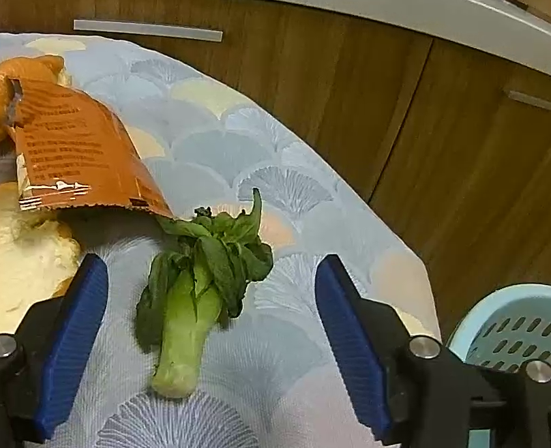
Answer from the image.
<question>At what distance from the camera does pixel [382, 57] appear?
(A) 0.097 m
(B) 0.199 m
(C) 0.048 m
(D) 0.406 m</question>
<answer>(D)</answer>
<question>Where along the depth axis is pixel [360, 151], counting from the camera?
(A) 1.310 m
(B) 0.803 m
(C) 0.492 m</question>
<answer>(C)</answer>
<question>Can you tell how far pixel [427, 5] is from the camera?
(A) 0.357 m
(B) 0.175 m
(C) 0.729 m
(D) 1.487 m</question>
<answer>(A)</answer>
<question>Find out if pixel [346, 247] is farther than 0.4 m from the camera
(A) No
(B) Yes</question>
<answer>(A)</answer>
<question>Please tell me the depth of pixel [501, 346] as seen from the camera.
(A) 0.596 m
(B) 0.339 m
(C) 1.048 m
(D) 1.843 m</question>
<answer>(B)</answer>
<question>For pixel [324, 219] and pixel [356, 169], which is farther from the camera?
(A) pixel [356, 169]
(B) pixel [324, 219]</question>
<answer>(A)</answer>
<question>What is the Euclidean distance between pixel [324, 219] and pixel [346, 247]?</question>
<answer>0.021 m.</answer>
